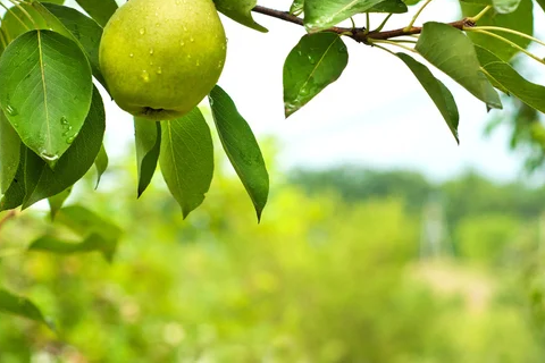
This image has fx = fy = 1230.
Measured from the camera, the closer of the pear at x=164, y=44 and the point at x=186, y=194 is the pear at x=164, y=44.
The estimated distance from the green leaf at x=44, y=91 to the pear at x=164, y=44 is 73 millimeters.
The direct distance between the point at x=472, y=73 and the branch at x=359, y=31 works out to 88 millimeters.
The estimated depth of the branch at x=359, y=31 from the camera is 667 millimeters.
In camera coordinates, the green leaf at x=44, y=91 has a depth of 653 millimeters.
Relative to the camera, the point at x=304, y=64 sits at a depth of 649 millimeters.
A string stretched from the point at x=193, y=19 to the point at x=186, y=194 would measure 159 millimeters.
